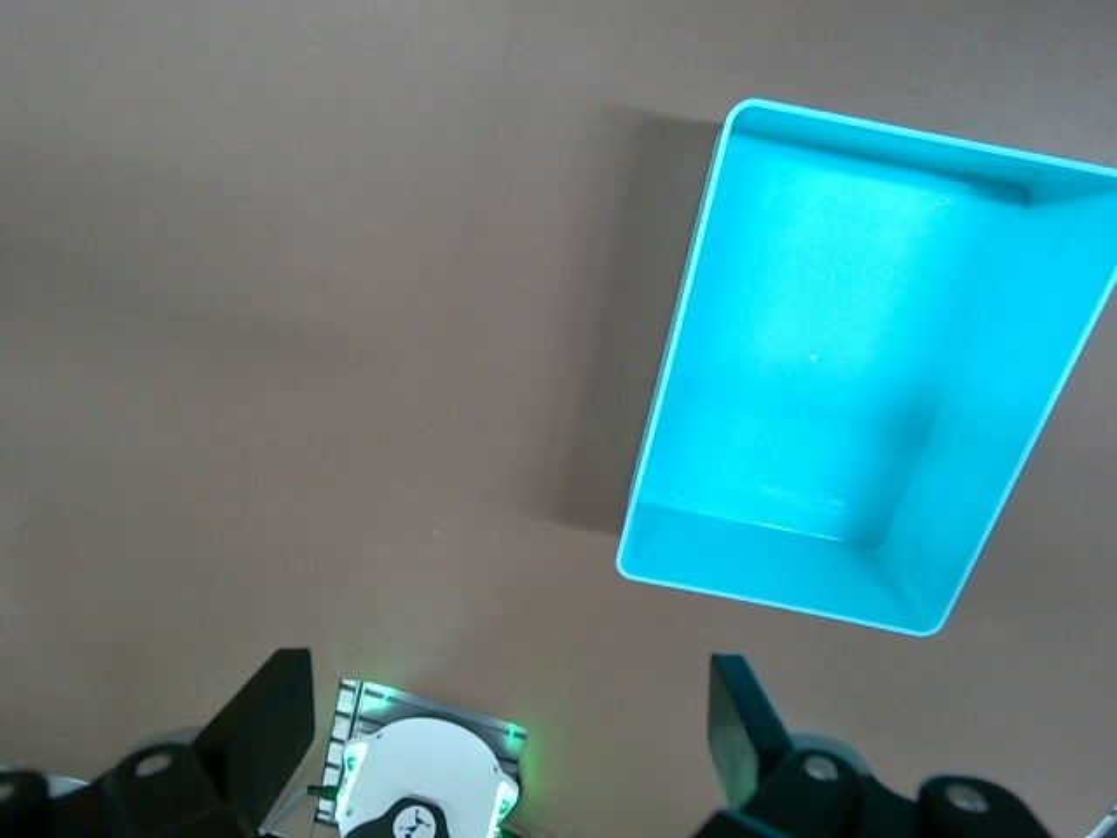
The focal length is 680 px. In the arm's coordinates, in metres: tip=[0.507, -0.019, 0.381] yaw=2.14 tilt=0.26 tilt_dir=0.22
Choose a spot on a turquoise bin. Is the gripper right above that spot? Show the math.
Turquoise bin: pixel (894, 292)
Spot straight below the gripper: (587, 320)
Offset right in the image ≈ 0.227 m
Offset up in the image ≈ 0.023 m
Image right, in the arm's axes = (cos(yaw), sin(yaw)) = (cos(2.14), sin(2.14)) = (-0.539, 0.842)
Image up, in the arm's axes = (-sin(yaw), cos(yaw)) = (-0.842, -0.539)
Move = offset right × image right + offset up × image up = 0.227 × (-0.539, 0.842) + 0.023 × (-0.842, -0.539) = (-0.142, 0.179) m
Goal = tip + move = (0.507, -0.019) + (-0.142, 0.179) = (0.365, 0.160) m
Length of the move = √((-0.142)² + 0.179²) = 0.228 m
Lined up (within 0.02 m)? 0.228 ≥ 0.02, so no
